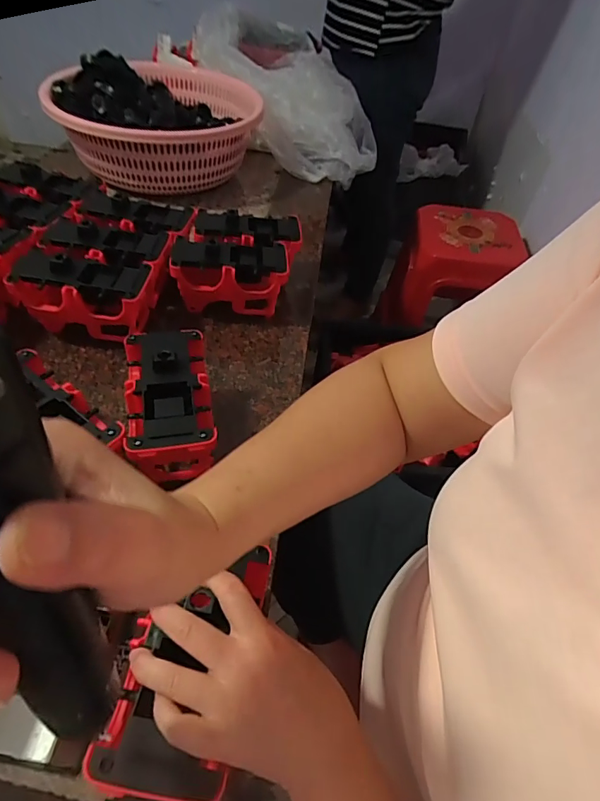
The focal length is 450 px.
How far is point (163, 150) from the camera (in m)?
0.796
